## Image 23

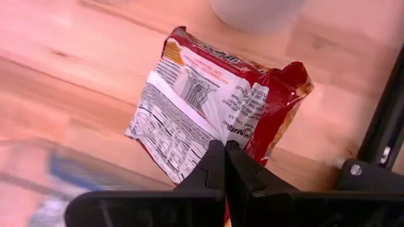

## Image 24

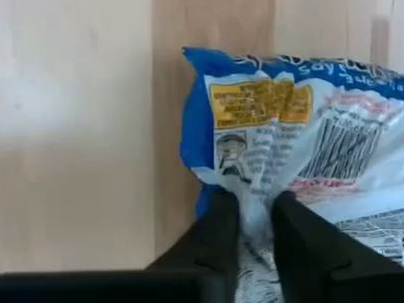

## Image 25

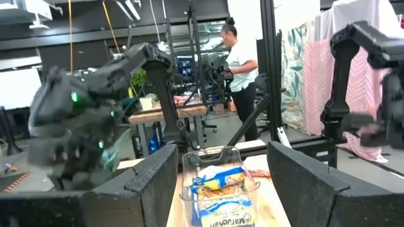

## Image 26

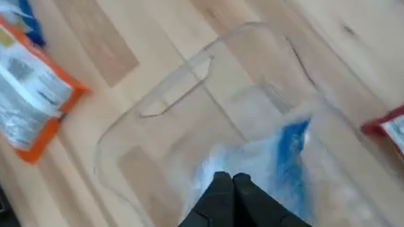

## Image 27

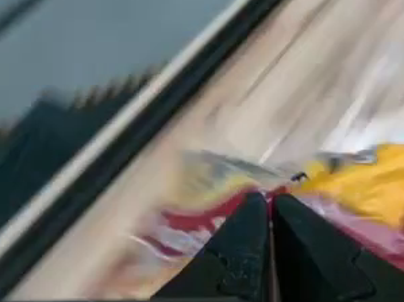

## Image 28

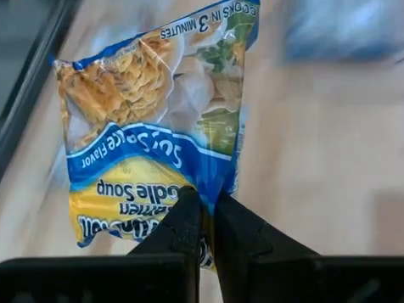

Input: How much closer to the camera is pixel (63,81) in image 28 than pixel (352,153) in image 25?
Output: 238.9 cm
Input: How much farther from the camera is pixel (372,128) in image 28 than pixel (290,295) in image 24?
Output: 22.4 cm
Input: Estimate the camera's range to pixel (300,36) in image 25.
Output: 348.9 cm
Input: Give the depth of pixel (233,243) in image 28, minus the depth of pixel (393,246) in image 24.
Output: -3.7 cm
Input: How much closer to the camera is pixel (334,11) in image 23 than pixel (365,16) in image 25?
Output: 196.3 cm
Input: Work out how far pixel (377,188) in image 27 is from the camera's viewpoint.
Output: 35.7 cm
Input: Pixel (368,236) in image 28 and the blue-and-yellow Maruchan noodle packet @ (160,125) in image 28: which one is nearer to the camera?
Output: the blue-and-yellow Maruchan noodle packet @ (160,125) in image 28
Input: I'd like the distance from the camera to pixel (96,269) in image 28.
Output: 3.4 cm
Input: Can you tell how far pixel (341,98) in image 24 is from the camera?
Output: 9.8 cm
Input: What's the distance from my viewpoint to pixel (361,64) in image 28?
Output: 33.6 cm
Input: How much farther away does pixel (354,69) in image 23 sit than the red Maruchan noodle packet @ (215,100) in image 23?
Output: 6.9 cm
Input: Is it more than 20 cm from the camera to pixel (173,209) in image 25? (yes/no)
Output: yes
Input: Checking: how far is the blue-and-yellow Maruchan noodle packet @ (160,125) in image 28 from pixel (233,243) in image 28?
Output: 6.2 cm
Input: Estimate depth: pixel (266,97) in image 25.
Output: 74.0 cm
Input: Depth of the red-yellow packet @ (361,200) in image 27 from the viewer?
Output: 35.3 cm
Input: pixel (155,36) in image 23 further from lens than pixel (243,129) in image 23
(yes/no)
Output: yes
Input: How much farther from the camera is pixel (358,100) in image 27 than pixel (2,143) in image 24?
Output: 30.6 cm
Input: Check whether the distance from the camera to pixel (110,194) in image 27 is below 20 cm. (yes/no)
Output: no
